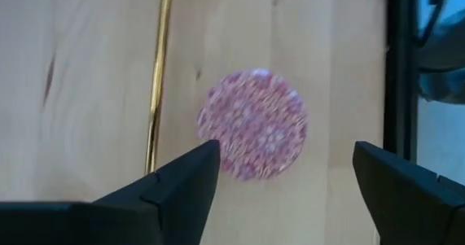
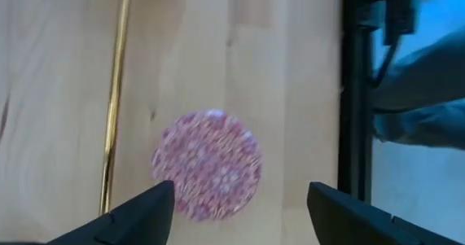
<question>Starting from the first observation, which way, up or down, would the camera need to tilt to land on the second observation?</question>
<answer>up</answer>
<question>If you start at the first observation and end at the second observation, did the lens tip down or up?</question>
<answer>up</answer>
